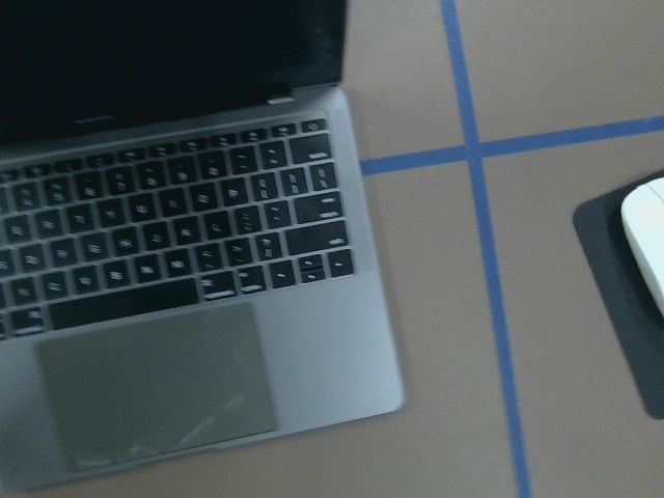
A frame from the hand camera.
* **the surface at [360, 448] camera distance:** 33.4 centimeters
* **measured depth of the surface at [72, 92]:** 27.1 centimeters
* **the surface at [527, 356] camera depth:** 34.0 centimeters
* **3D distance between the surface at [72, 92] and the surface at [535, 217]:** 30.8 centimeters
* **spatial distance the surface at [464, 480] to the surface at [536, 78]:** 29.3 centimeters
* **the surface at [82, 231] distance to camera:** 31.4 centimeters
